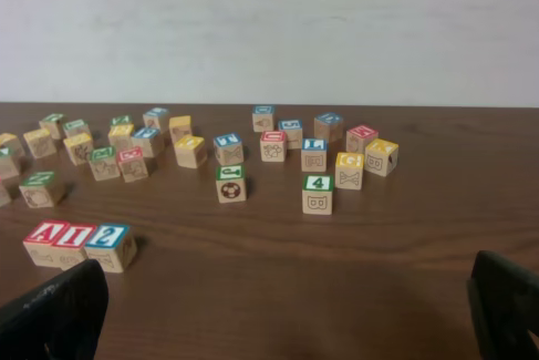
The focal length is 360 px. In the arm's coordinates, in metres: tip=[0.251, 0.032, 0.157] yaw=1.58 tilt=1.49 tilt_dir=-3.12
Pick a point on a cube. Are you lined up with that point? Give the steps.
Cube: at (381, 150)
Spot straight below the gripper: below the picture
Error right in the picture ≈ 0.106 m
Error up in the picture ≈ 0.308 m
Picture right, in the arm's axes = (cos(yaw), sin(yaw)) = (cos(1.58), sin(1.58)) = (-0.009, 1.000)
Picture up, in the arm's axes = (-sin(yaw), cos(yaw)) = (-1.000, -0.009)
Move = error right × picture right + error up × picture up = 0.106 × (-0.009, 1.000) + 0.308 × (-1.000, -0.009) = (-0.309, 0.103) m
New position = tip + move = (0.251, 0.032) + (-0.309, 0.103) = (-0.058, 0.135) m
Length of the move = √((-0.309)² + 0.103²) = 0.326 m
Lined up (within 0.02 m)? 0.326 ≥ 0.02, so no
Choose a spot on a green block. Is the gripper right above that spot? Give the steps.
Green block: at (39, 178)
Spot straight below the gripper: below the picture
Error right in the picture ≈ -0.284 m
Error up in the picture ≈ 0.272 m
Picture right, in the arm's axes = (cos(yaw), sin(yaw)) = (cos(1.58), sin(1.58)) = (-0.009, 1.000)
Picture up, in the arm's axes = (-sin(yaw), cos(yaw)) = (-1.000, -0.009)
Move = error right × picture right + error up × picture up = -0.284 × (-0.009, 1.000) + 0.272 × (-1.000, -0.009) = (-0.269, -0.286) m
New position = tip + move = (0.251, 0.032) + (-0.269, -0.286) = (-0.018, -0.254) m
Length of the move = √((-0.269)² + (-0.286)²) = 0.393 m
Lined up (within 0.02 m)? 0.393 ≥ 0.02, so no
